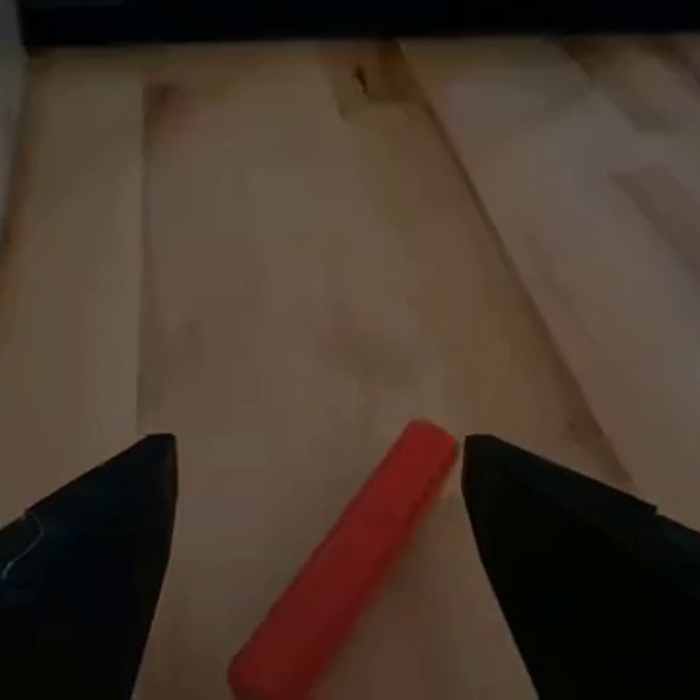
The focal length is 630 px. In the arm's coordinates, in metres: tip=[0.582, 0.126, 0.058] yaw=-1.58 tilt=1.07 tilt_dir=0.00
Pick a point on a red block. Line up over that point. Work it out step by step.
Red block: pixel (349, 560)
Spot straight below the gripper: (317, 559)
Gap right in the image: about 0.007 m
Gap up in the image: about -0.001 m
Image right, in the arm's axes = (cos(yaw), sin(yaw)) = (cos(-1.58), sin(-1.58)) = (-0.009, -1.000)
Image up, in the arm's axes = (-sin(yaw), cos(yaw)) = (1.000, -0.009)
Move = gap right * image right + gap up * image up = 0.007 * (-0.009, -1.000) + (-0.001) * (1.000, -0.009) = (-0.001, -0.007) m
Target = tip + move = (0.582, 0.126) + (-0.001, -0.007) = (0.581, 0.119) m
Length of the move = sqrt((-0.001)^2 + (-0.007)^2) = 0.007 m
Lined up already (within 0.02 m)? 0.007 < 0.02, so yes
